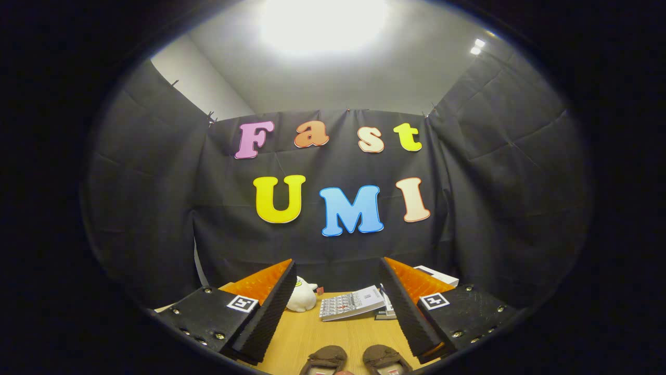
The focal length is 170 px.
Which one is farther, camera-wise: point <281, 158> or point <313, 281>?
Answer:
Point <281, 158> is more distant.
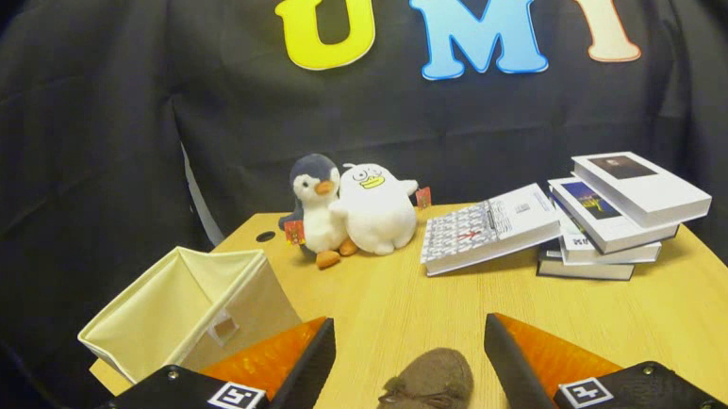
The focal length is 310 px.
Which one is farther, camera-wise: point <157, 307> or point <272, 345>?
Answer:
Point <157, 307> is more distant.
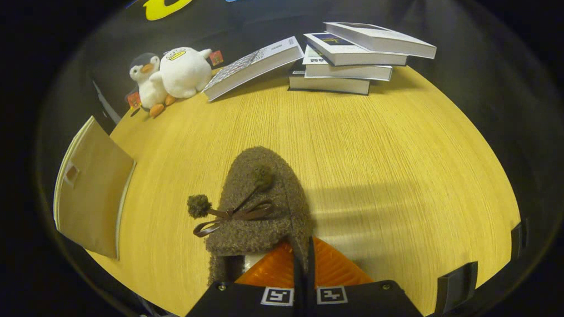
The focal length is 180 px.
Which one is farther, camera-wise: point <433, 263> or point <412, 106>?
Answer:
Point <412, 106> is more distant.
